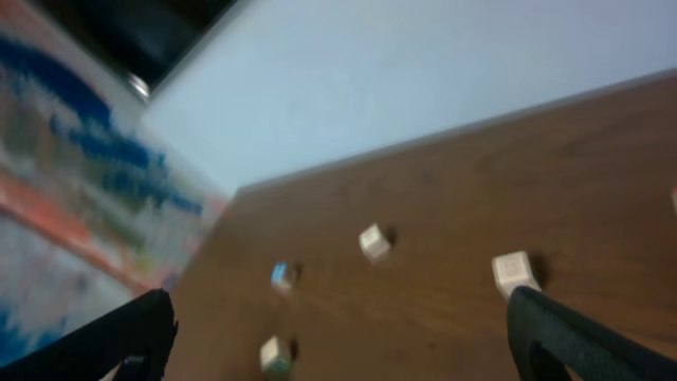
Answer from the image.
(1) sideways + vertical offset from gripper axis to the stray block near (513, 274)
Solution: right by 16.8 centimeters / down by 13.8 centimeters
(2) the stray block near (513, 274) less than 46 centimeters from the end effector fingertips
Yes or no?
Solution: yes
